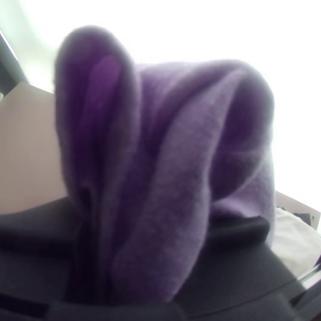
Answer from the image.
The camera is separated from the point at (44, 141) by 53 centimetres.
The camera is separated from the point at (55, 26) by 52 centimetres.
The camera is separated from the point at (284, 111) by 37 centimetres.
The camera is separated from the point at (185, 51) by 39 centimetres.
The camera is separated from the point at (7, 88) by 132 centimetres.
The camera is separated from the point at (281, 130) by 41 centimetres.
